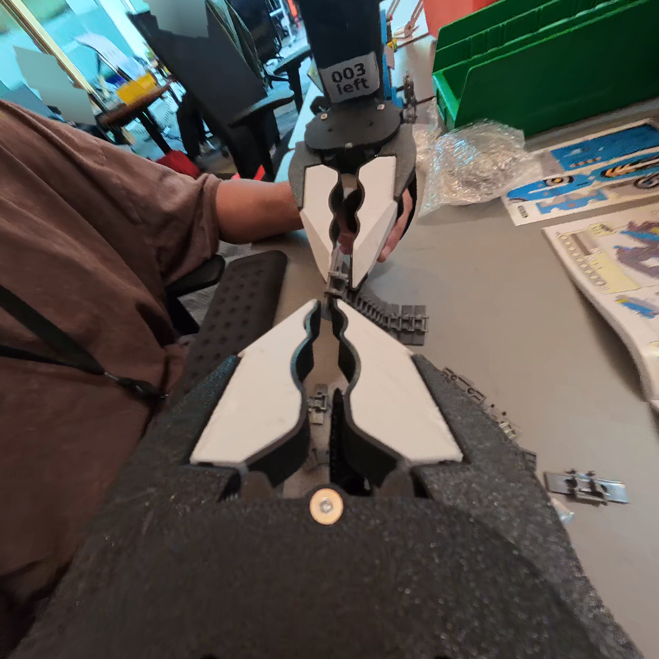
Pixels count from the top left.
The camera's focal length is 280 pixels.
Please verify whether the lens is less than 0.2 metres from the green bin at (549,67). Nope.
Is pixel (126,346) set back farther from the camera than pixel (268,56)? Nope.
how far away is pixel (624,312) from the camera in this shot 0.204 metres.
